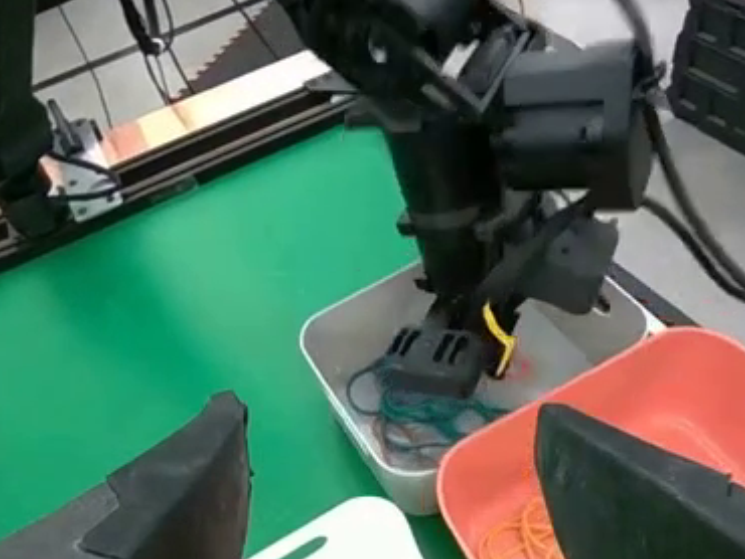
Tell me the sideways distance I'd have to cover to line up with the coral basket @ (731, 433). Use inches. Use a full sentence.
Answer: I need to move sideways to line up with the coral basket @ (731, 433), and the move is 9.3 inches to the right.
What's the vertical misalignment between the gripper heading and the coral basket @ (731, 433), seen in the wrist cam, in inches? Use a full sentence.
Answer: In the wrist view, the vertical jog that puts the tool tip in line with the coral basket @ (731, 433) is 6.1 inches down.
